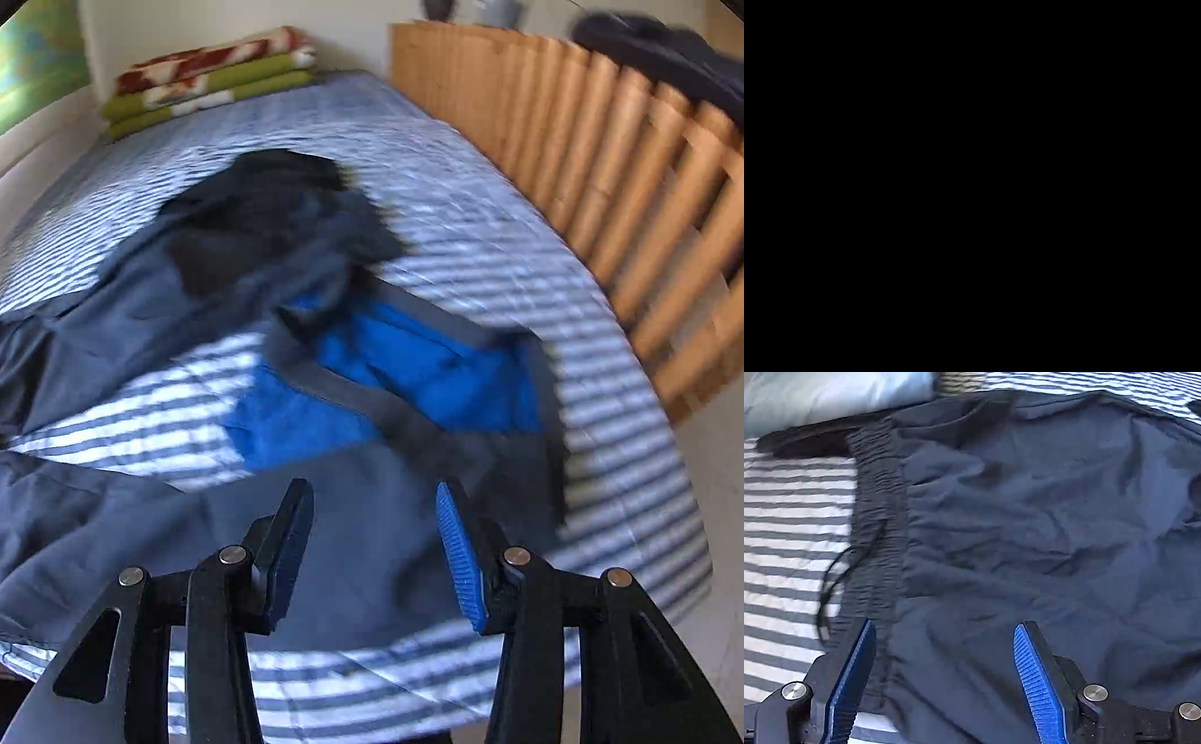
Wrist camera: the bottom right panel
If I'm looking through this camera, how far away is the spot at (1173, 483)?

It's 0.341 metres away.

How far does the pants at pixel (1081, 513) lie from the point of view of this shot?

Roughly 0.324 metres from the viewpoint.

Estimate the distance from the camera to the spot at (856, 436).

Approximately 0.355 metres.

